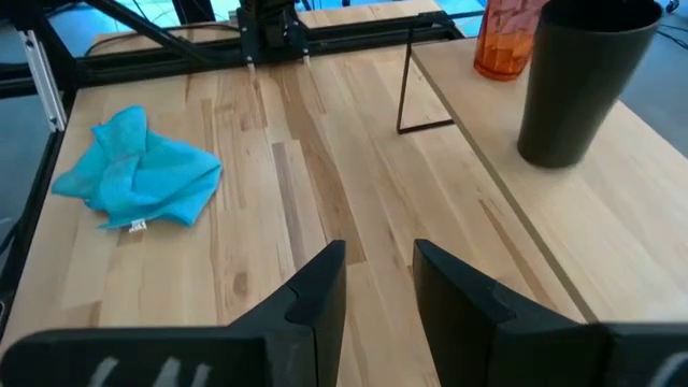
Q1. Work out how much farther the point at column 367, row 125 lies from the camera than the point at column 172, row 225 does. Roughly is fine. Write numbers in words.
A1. One hundred twenty-eight millimetres.

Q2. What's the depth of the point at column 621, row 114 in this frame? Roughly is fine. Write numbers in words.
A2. Three hundred eighty-three millimetres.

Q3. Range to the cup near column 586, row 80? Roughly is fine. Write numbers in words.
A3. Two hundred seventy-seven millimetres.

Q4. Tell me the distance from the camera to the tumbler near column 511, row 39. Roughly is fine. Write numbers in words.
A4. Three hundred eighty-eight millimetres.

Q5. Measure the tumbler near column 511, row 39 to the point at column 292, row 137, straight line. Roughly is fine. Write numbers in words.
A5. Three hundred thirty-four millimetres.

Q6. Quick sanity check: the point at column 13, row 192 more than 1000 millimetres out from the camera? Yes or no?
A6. No.

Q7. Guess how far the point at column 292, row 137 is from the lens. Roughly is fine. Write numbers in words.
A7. Five hundred sixty-five millimetres.

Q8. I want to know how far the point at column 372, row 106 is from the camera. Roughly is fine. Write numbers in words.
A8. Six hundred fourteen millimetres.

